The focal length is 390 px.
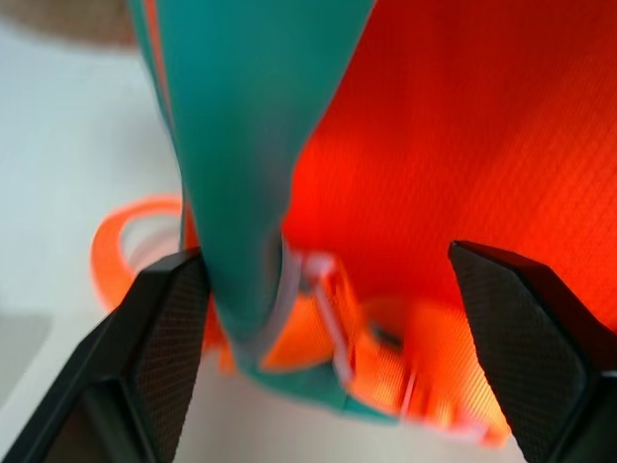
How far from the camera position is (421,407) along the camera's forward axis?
13.8 centimetres

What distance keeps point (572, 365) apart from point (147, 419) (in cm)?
6.8

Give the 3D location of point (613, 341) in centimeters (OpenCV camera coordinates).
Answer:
(4.8, 1.7, 6.1)

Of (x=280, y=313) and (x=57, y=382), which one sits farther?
(x=280, y=313)

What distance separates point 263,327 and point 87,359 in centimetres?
5.1

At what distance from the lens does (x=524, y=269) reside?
7.6 centimetres

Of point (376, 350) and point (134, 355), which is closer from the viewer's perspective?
point (134, 355)

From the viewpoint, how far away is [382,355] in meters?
0.142

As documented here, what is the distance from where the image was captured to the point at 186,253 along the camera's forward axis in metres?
0.084

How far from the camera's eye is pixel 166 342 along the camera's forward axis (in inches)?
2.69

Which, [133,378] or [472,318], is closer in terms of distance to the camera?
[133,378]

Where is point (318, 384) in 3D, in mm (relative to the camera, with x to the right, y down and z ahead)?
(4, 55, 140)

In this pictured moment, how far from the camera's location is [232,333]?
10.3cm

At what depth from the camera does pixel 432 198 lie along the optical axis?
11.9 cm

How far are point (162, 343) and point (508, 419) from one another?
6.9cm

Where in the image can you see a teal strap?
(249, 121)

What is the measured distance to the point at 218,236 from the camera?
0.082m

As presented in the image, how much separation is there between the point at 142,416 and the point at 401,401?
103 millimetres
